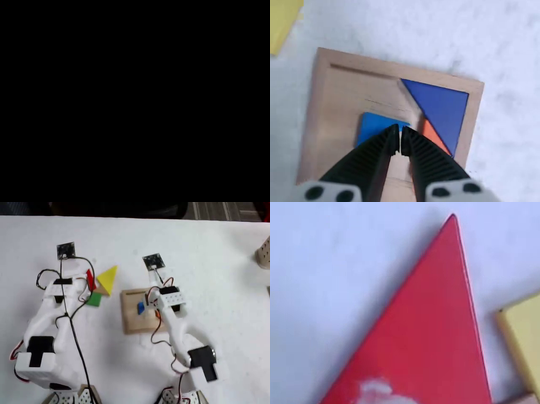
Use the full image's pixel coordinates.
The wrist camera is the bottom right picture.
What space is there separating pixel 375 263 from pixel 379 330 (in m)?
0.025

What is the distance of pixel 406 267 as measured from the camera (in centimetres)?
15.1

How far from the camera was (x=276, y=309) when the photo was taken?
0.474 ft

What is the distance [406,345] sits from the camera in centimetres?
13.9

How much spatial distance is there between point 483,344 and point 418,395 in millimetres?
31

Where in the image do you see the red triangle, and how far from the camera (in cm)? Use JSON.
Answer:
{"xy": [421, 357], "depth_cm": 13.9}

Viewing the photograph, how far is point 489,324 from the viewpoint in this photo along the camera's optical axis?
15.2 cm

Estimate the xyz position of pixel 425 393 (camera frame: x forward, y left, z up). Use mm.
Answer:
(137, -7, -29)

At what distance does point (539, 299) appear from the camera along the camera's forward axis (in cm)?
14.5

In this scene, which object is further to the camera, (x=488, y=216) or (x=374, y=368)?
(x=488, y=216)

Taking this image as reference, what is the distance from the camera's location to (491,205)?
0.517 ft

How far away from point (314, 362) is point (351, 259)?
38 mm

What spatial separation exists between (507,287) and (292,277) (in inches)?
2.94

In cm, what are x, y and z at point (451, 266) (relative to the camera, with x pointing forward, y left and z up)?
(14.4, -1.5, 1.2)

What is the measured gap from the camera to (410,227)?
0.153 meters

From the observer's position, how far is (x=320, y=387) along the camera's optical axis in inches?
5.61
